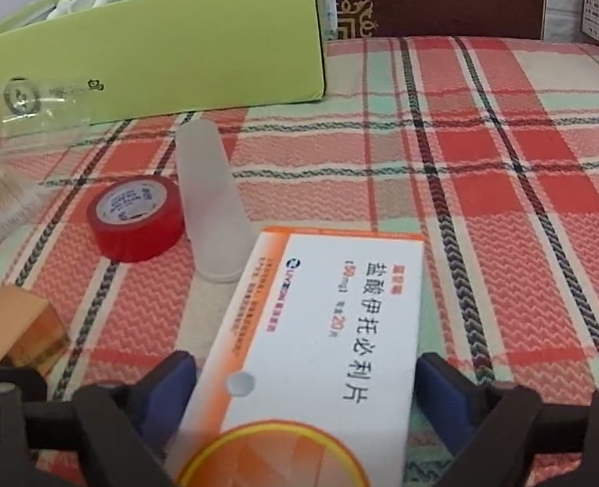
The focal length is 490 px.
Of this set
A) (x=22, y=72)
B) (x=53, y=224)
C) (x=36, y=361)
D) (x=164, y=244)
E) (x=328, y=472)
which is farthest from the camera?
(x=22, y=72)

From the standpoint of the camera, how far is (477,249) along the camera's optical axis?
0.208 meters

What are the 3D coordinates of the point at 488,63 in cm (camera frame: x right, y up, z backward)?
(15.0, 14.3, -35.5)

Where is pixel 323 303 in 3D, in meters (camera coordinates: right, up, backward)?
(0.007, -0.018, -0.147)

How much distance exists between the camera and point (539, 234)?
0.211 m

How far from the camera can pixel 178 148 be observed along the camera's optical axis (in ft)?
0.943

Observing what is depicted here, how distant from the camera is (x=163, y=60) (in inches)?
12.13

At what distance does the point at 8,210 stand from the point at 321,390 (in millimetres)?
227

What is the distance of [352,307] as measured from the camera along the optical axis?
0.475 ft

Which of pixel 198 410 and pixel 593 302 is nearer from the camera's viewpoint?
pixel 198 410

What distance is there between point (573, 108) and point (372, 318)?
25.6 centimetres

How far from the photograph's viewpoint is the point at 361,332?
0.453ft

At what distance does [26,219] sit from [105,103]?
0.383ft

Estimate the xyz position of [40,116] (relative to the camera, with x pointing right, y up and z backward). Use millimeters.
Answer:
(-202, 99, -339)

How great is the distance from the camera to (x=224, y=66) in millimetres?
310

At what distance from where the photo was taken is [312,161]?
0.899 feet

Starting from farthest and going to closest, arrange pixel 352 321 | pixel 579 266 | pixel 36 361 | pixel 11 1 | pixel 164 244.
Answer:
pixel 11 1
pixel 164 244
pixel 579 266
pixel 36 361
pixel 352 321

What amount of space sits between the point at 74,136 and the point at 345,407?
30.2 cm

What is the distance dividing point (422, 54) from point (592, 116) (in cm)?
14.7

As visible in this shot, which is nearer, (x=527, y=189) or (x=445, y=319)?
(x=445, y=319)

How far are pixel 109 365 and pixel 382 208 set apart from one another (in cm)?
14.3

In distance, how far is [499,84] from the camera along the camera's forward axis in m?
0.326

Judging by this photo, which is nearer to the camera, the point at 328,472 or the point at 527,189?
the point at 328,472
